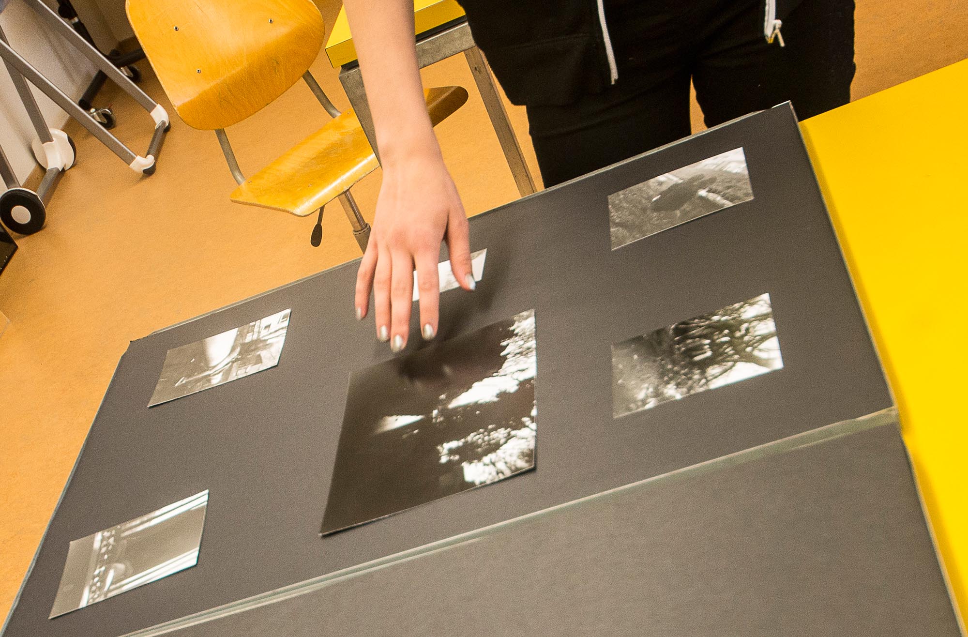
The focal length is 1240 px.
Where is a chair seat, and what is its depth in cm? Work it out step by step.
Pixel: (328, 161)
Edge pixels: (239, 202), (463, 90)
Size in the image = √((463 − 239)² + (202 − 90)²) = 250 px
Real size ≈ 41.8 cm
Distance = focal length × real size ÷ size in the image = 1240 × 41.8 ÷ 250 = 207.3 cm
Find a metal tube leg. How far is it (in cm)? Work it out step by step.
Pixel: (500, 120)
Edge pixels: (469, 48), (529, 193)
Size in the image = √((529 − 469)² + (193 − 48)²) = 157 px
Real size ≈ 23.7 cm
Distance = focal length × real size ÷ size in the image = 1240 × 23.7 ÷ 157 = 187.2 cm
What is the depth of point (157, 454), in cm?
107.8
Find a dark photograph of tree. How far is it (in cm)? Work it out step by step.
Pixel: (436, 424)
Edge pixels: (322, 523), (535, 348)
Size in the image = √((535 − 322)² + (523 − 348)²) = 276 px
Real size ≈ 21.4 cm
Distance = focal length × real size ÷ size in the image = 1240 × 21.4 ÷ 276 = 96.1 cm
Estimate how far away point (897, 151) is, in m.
1.034
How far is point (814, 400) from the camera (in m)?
0.832
